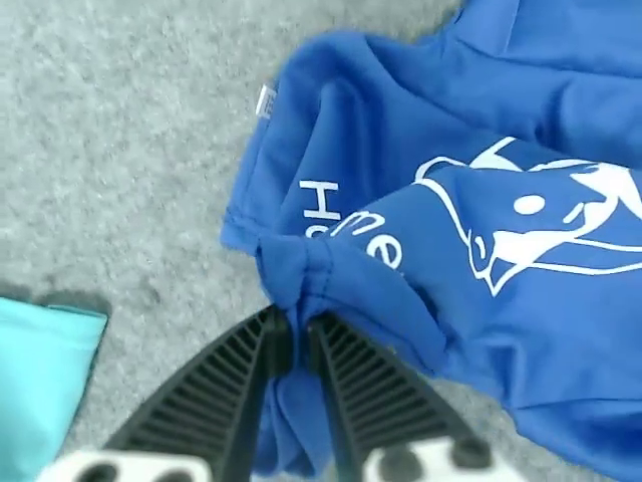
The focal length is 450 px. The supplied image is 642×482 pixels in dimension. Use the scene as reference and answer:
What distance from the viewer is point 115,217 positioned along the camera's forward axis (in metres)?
0.239

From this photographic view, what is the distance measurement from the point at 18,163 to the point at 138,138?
2.56 inches

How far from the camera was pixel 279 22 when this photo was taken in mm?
240

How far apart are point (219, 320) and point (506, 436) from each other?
16.0 cm

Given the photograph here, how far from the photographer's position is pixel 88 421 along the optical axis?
237mm

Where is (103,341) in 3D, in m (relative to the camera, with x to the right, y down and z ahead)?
(-0.113, 0.052, 0.238)

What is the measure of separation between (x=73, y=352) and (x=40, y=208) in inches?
3.06

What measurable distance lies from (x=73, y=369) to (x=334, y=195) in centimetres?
15.6

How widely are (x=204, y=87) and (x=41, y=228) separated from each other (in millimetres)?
113

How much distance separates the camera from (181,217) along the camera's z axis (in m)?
0.238

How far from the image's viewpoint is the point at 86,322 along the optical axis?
22.9 centimetres

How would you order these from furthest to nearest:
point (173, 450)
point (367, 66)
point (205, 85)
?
point (205, 85), point (367, 66), point (173, 450)

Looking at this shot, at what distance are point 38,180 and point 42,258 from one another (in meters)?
0.041

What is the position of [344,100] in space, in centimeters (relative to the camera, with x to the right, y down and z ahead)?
(1.2, -6.7, 21.5)

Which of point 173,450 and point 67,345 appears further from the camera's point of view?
point 67,345

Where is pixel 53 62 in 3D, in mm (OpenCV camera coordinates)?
(-141, -95, 240)

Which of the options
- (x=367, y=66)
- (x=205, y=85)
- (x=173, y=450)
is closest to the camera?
(x=173, y=450)

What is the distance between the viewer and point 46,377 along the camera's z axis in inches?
8.82

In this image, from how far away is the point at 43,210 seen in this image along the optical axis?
0.784ft

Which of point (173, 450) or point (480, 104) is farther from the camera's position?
point (480, 104)

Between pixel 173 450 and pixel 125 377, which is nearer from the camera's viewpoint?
pixel 173 450

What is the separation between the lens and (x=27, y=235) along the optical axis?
0.239 metres

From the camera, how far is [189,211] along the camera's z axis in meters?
0.238
